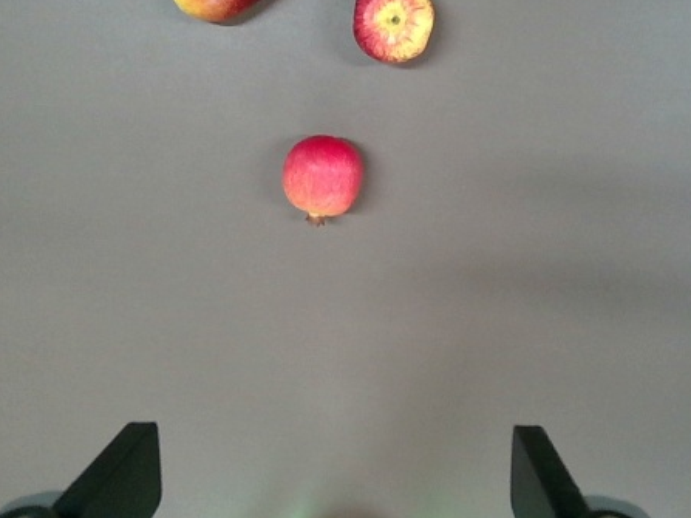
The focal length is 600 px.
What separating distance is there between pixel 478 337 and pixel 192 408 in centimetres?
34.2

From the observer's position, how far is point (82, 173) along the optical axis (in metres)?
0.649

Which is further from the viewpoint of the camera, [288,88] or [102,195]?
[102,195]

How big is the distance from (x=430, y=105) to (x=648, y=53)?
0.695ft

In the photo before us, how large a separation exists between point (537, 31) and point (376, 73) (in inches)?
6.24

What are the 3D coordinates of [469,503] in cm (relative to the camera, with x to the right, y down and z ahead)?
(14.6, 28.7, 71.1)

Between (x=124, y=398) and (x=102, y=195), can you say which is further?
(x=124, y=398)

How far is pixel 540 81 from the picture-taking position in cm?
56.5

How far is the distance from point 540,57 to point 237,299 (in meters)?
0.403

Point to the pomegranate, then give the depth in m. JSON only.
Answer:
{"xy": [323, 177], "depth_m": 0.551}

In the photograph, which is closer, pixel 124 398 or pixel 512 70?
pixel 512 70

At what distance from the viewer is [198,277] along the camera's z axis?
2.191 feet

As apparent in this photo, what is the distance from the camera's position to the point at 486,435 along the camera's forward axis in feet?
2.237

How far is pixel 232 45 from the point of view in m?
0.590

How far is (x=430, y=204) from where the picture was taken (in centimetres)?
61.3

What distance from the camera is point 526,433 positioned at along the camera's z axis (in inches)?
5.76

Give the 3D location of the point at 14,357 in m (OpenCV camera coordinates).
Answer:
(-0.389, 0.116, 0.726)

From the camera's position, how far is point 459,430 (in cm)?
68.5

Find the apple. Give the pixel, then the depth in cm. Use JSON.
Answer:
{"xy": [393, 19], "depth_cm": 50.5}
